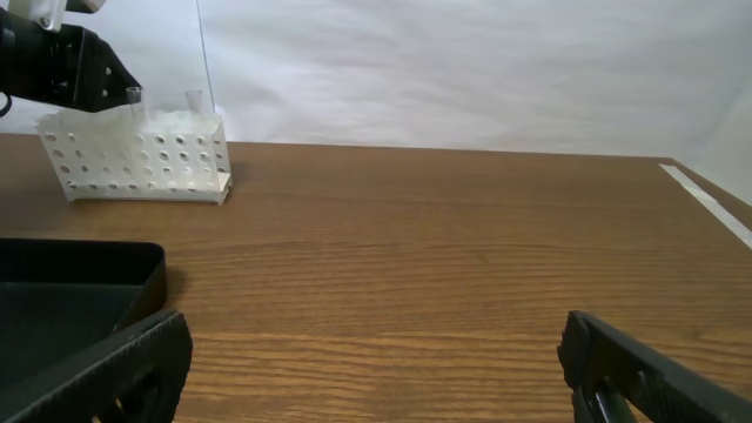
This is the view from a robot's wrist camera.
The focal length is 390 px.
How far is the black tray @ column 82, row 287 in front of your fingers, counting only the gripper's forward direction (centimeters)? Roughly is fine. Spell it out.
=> eighteen centimetres
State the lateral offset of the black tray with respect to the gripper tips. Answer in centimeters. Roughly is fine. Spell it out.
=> left twenty-six centimetres
